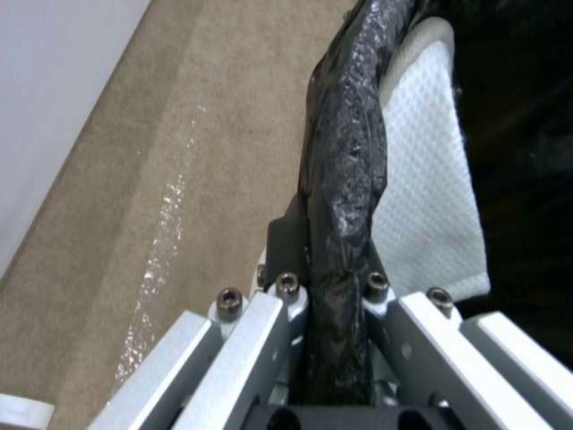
range pixel (265, 178) to pixel (301, 41) (cm): 45.9
farther from lens, pixel (301, 41) or pixel (265, 178): pixel (301, 41)
sensor-to-pixel (212, 73) distance (cm): 80.4
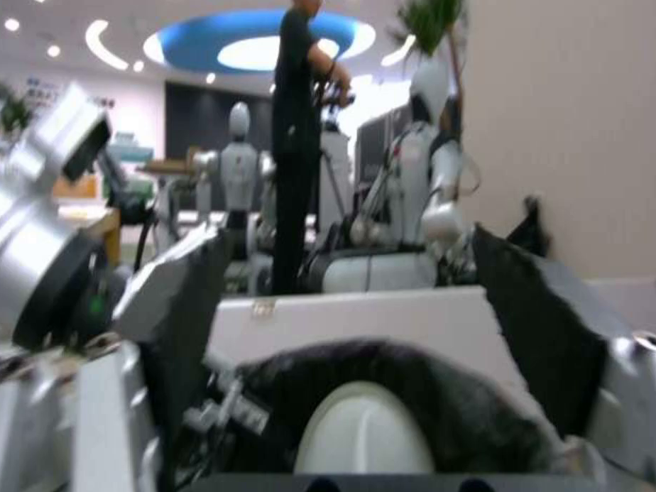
range pixel (485, 70) to pixel (542, 180) (cm): 63.5
farther from lens, pixel (485, 70) or pixel (540, 226): pixel (485, 70)
sensor-to-pixel (583, 85) distance (cm): 156.7
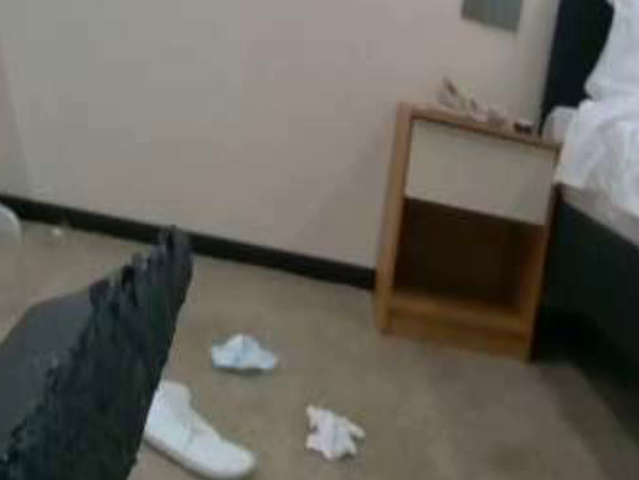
range pixel (108, 86) to pixel (449, 225) (cm): 99.6
farther from lens, pixel (621, 240) or pixel (634, 23): pixel (634, 23)
sensor-to-pixel (449, 225) distance (cm): 163.7
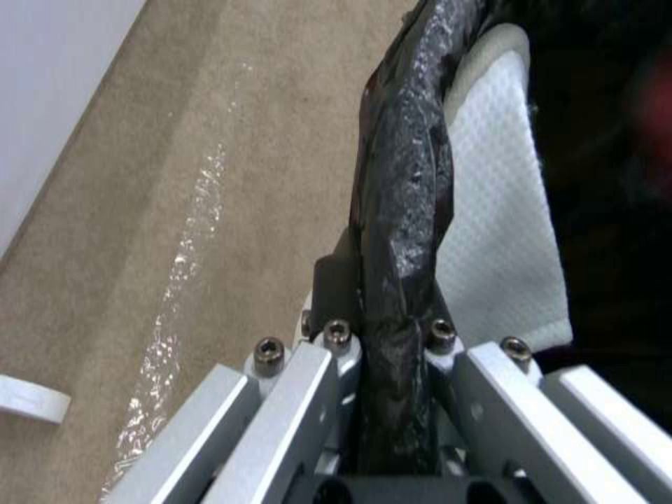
range pixel (194, 82) to pixel (237, 136) (cm): 12.9
farther from lens, pixel (194, 82) or pixel (249, 330): pixel (194, 82)
sensor-to-pixel (279, 67) distance (cm): 73.6
